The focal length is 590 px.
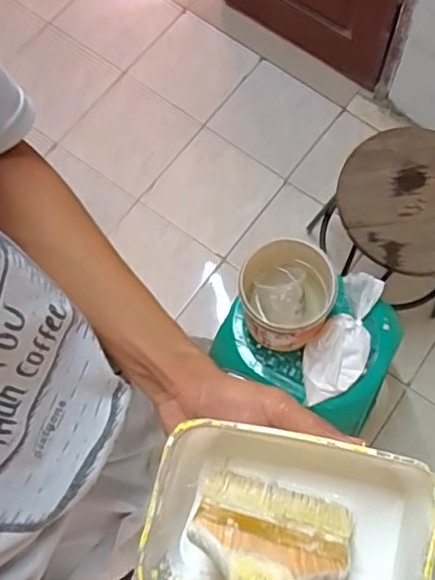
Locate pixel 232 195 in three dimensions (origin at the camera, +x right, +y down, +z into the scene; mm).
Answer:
(52, -267, 1669)

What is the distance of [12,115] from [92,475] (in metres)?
0.254

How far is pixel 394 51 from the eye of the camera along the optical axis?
1.525m

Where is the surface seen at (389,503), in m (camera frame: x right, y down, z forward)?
(0.117, 0.145, 0.386)

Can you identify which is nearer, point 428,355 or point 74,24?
point 428,355

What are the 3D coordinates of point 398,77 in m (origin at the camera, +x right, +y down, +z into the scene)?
(0.507, -0.588, 1.586)

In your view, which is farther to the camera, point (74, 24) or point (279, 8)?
point (74, 24)

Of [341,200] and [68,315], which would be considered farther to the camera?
[341,200]

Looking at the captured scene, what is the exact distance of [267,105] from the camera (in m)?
1.682

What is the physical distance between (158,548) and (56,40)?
1.829 meters

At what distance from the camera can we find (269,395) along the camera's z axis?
15.38 inches

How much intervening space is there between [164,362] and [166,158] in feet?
4.533

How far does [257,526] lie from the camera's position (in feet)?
1.128

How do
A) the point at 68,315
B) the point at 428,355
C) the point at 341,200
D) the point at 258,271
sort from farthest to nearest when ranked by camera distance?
the point at 428,355, the point at 341,200, the point at 258,271, the point at 68,315

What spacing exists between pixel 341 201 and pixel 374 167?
96 mm

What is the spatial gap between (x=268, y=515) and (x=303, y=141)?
4.644ft

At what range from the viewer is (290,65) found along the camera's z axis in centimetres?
177.9

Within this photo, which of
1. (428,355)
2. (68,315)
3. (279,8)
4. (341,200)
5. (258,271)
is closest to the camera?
(68,315)

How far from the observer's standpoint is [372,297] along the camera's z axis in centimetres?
102.5

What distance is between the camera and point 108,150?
5.761 feet

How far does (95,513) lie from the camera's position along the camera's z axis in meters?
0.494

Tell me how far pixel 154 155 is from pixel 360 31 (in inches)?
26.51

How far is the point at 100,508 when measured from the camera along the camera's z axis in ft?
1.620
